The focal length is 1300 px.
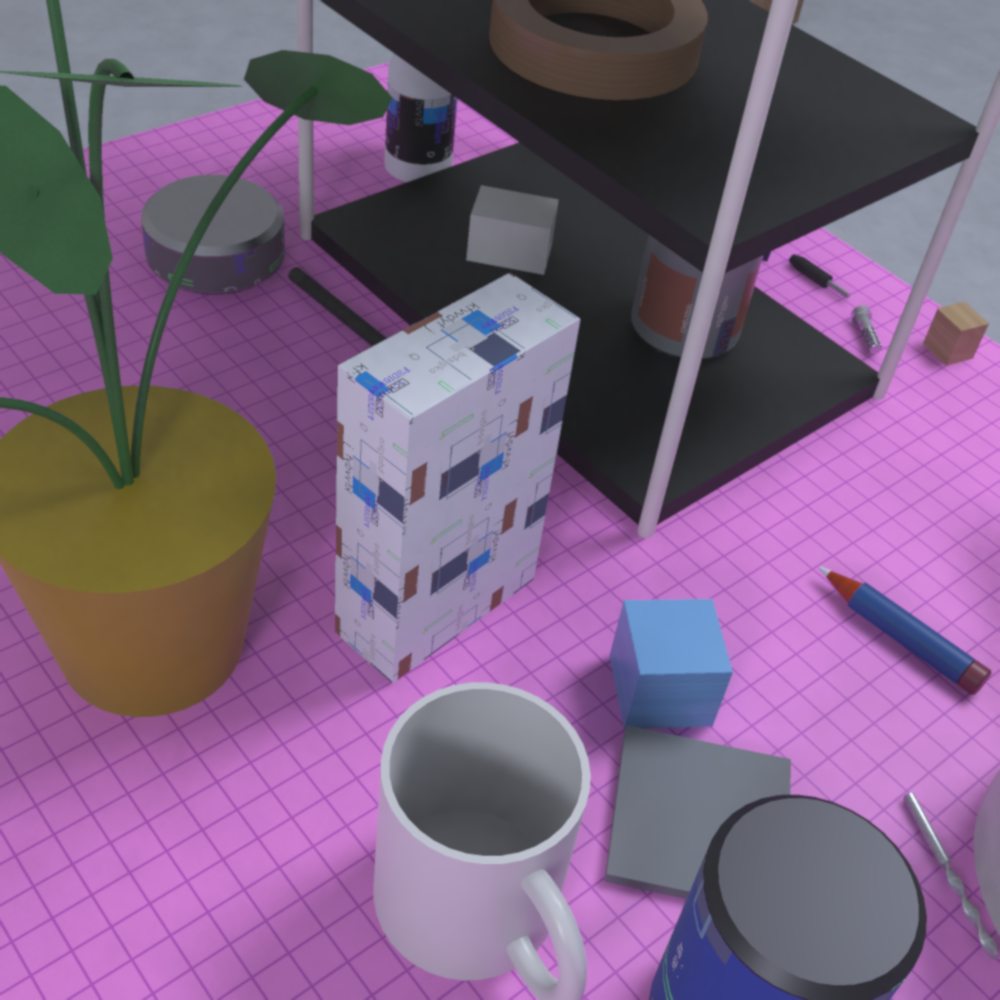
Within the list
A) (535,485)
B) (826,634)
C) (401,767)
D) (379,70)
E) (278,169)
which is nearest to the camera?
(401,767)

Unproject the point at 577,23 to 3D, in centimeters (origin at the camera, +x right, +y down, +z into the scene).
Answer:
(4.1, -25.4, 69.4)

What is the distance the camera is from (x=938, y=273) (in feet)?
6.61

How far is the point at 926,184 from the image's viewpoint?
2197mm

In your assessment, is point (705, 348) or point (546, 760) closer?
point (546, 760)

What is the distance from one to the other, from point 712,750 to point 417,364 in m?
0.22

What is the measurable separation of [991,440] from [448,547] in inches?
14.69

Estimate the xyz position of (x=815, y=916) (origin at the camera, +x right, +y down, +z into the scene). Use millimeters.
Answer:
(101, 134, 418)

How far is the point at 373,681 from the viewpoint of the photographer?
1.966 ft

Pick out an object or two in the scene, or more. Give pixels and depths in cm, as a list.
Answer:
- cube (669, 663): 57.0 cm
- pen (336, 307): 77.5 cm

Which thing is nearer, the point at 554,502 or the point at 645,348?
the point at 554,502

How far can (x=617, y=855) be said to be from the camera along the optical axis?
542 mm

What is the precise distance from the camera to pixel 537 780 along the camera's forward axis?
51.7cm

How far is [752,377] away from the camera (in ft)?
2.49

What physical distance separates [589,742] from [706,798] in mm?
58

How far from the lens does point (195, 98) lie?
215.9 cm

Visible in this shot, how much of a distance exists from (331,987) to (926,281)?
48.2 centimetres

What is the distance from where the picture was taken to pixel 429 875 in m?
0.46
